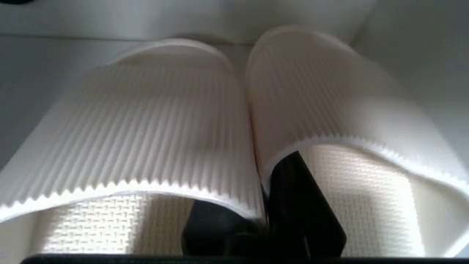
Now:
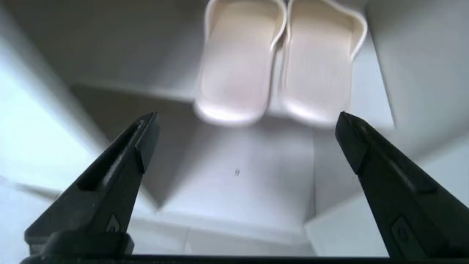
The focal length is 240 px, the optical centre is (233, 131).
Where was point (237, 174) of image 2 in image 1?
out of view
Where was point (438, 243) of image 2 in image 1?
on the gripper
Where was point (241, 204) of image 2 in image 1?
out of view
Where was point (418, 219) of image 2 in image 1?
on the gripper
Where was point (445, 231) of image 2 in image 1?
on the gripper
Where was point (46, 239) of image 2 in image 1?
on the gripper
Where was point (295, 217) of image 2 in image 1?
out of view
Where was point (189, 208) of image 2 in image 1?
out of view
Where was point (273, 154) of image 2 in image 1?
out of view
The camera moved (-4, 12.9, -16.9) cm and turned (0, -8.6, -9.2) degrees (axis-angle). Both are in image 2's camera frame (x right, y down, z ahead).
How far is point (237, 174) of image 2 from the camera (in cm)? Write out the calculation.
Match in image 1: out of view, so can't triangulate
Depth by eye ≈ 40.6 cm
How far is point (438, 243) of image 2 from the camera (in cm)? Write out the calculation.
Match in image 1: it moves with the camera, so can't triangulate
Depth by eye ≈ 6.5 cm
